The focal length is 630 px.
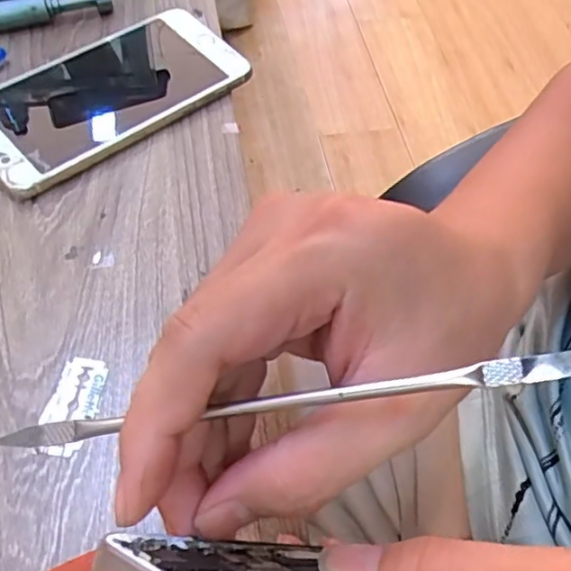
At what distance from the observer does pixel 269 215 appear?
186 mm

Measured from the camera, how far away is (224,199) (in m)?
0.326

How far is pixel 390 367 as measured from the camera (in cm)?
17.7

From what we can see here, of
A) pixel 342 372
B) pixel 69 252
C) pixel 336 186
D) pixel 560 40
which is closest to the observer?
pixel 342 372

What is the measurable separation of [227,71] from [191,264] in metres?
0.138

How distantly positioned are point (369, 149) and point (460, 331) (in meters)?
1.247

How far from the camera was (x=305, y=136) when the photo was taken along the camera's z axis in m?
1.413

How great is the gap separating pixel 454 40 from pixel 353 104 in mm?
368

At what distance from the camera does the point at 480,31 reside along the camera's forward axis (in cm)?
162.3

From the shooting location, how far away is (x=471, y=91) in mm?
1456

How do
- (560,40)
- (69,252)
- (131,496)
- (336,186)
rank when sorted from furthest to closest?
(560,40) > (336,186) > (69,252) > (131,496)

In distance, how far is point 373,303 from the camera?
17.3cm

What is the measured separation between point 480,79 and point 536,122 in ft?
4.158

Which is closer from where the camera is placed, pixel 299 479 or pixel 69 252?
pixel 299 479

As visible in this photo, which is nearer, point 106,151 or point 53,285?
point 53,285

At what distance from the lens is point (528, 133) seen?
1.060ft

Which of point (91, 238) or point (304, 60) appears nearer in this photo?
point (91, 238)

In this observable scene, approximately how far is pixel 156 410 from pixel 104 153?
0.210m

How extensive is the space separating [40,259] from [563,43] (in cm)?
166.7

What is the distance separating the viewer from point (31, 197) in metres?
0.320

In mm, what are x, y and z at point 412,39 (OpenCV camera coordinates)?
(322, -621, 1587)

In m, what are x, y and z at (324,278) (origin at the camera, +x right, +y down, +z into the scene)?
(0.010, -0.002, 0.167)

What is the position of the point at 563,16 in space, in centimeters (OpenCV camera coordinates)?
(73.6, -71.1, 165.6)
